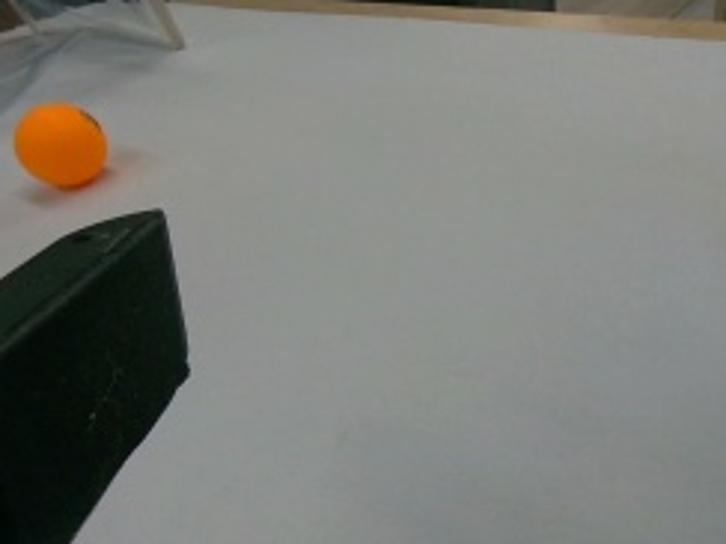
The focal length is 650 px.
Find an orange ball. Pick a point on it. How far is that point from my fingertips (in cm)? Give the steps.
Where the fingertips would meet: pixel (505, 281), depth ≈ 11.2 cm
Orange ball: pixel (58, 138), depth ≈ 30.7 cm
Forward = object depth − fingertip depth = 30.7 − 11.2 = 19.5 cm
Right of the fingertips ≈ -19.8 cm
Down from the fingertips ≈ -5.7 cm
Straight-line distance = √(forward² + right² + down²) = √(19.5² + (-19.8)² + (-5.7)²) = 28.4 cm
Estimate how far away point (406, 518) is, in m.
0.15
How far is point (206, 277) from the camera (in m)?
0.25
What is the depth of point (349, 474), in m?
0.17
